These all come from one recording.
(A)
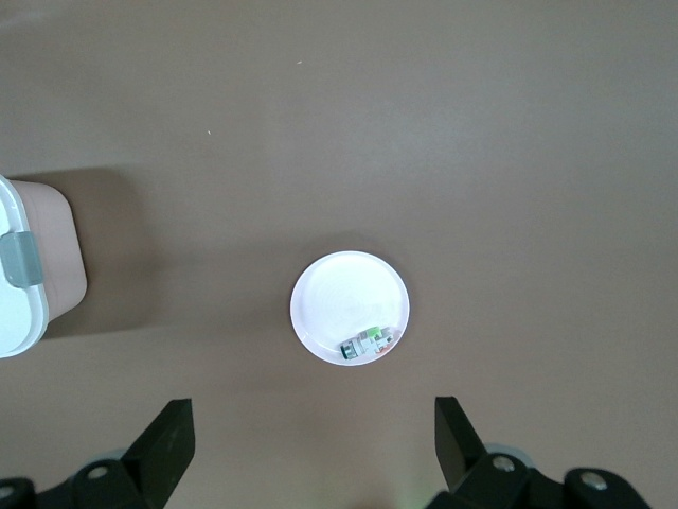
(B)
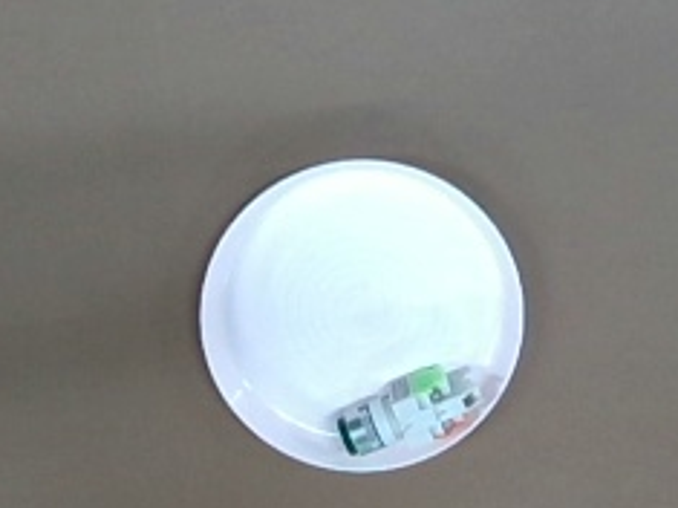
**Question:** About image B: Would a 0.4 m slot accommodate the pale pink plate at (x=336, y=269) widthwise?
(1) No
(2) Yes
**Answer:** 2

